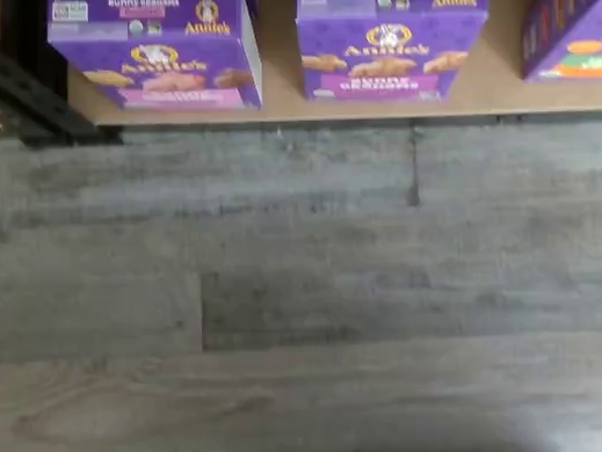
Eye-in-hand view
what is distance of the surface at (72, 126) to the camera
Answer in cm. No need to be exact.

71 centimeters.

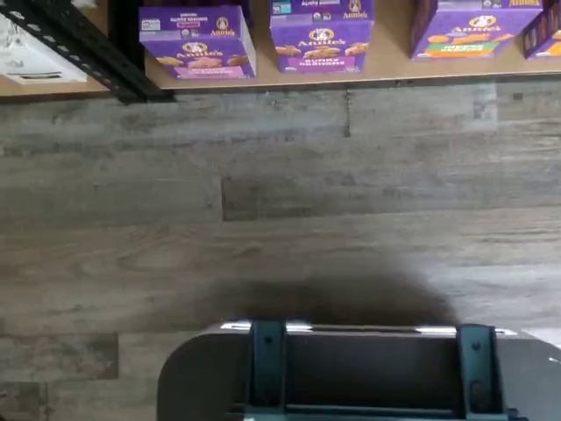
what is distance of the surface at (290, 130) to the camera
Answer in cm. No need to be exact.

97 centimeters.

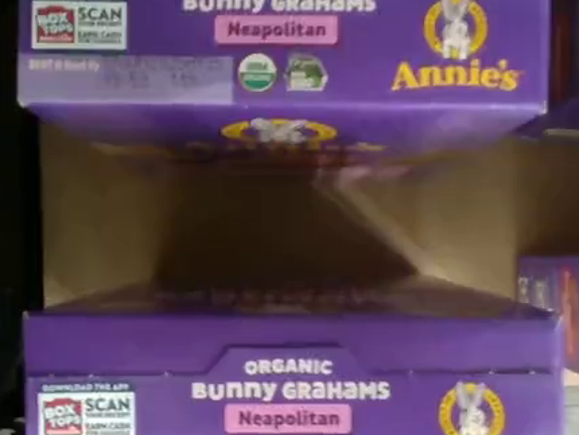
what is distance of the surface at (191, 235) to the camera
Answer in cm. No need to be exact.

41 centimeters.

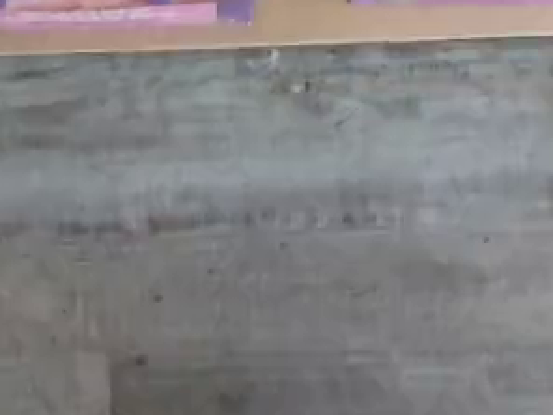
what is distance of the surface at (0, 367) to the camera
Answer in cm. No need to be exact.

58 centimeters.

